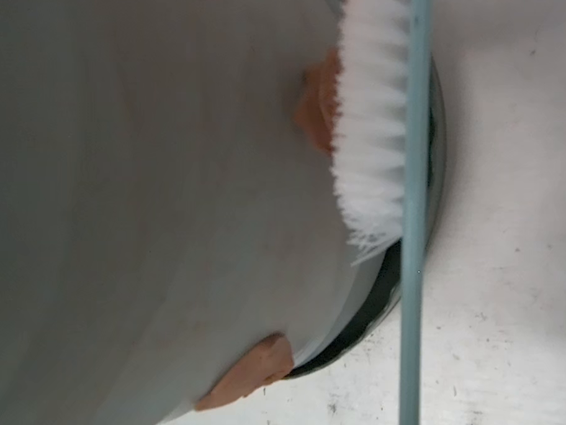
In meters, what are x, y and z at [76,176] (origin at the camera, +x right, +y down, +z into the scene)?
(-0.037, -0.006, 0.092)

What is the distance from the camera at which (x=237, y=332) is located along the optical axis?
139mm

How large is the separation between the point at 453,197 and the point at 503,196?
0.074 ft

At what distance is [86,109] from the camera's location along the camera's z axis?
9.2cm

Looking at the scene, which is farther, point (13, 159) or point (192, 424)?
point (192, 424)

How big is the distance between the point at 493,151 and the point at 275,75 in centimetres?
10.0

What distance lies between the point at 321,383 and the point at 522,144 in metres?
0.155

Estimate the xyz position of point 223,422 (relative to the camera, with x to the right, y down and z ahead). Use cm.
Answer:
(-3.5, 12.5, 28.0)

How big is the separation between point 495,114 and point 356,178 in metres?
0.116

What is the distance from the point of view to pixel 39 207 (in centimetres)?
8.9

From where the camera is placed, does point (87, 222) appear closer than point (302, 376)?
Yes

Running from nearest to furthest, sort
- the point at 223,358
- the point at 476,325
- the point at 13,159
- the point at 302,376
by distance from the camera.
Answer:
the point at 13,159 < the point at 223,358 < the point at 476,325 < the point at 302,376

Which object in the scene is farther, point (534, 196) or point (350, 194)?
point (534, 196)

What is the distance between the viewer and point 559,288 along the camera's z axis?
14.6 centimetres

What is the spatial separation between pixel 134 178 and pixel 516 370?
155 mm

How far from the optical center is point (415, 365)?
74 millimetres

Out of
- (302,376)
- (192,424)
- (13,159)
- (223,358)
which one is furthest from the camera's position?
(192,424)

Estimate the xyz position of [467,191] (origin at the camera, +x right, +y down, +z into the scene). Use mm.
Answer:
(83, -9, 175)

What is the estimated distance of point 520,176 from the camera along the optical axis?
0.523 feet

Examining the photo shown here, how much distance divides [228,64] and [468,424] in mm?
164

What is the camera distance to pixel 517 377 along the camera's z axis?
0.510ft

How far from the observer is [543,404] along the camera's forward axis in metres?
0.148

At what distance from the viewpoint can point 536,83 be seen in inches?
6.18
